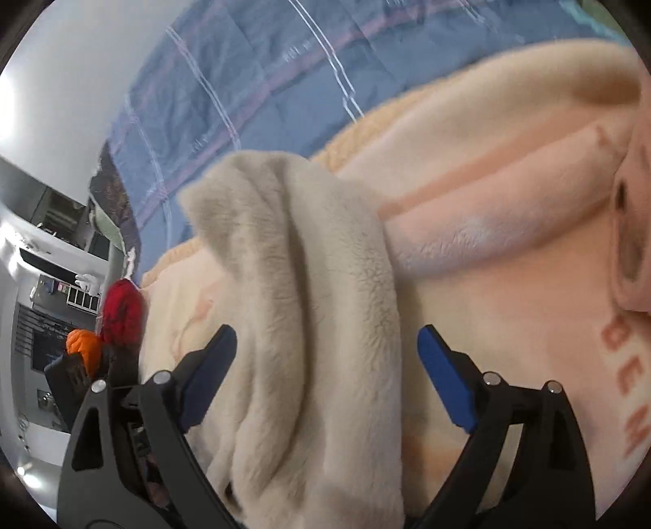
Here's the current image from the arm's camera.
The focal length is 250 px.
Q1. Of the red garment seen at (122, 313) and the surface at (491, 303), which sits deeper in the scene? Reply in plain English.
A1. Given the red garment seen at (122, 313) and the surface at (491, 303), the farther one from the lens is the red garment seen at (122, 313).

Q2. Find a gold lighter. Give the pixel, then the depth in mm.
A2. I don't see the gold lighter anywhere in the frame.

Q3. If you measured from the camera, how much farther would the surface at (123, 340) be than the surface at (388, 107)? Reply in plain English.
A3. Relative to the camera, the surface at (123, 340) is deeper than the surface at (388, 107) by 235 millimetres.

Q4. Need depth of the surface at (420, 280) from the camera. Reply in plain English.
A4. The estimated depth of the surface at (420, 280) from the camera is 170 millimetres.

